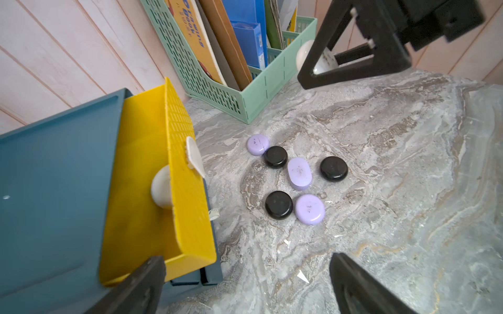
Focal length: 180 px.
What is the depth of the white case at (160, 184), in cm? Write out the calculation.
True span ≈ 3.5 cm
Endpoints: (159, 170), (162, 207)
Span in the image = √((162 − 159)² + (207 − 170)²) = 37 px
Distance from the camera = focal length × true span ÷ span in the image = 180 × 3.5 ÷ 37 = 17.0 cm
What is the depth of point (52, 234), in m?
0.118
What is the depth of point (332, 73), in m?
0.141
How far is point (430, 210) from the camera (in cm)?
27.8
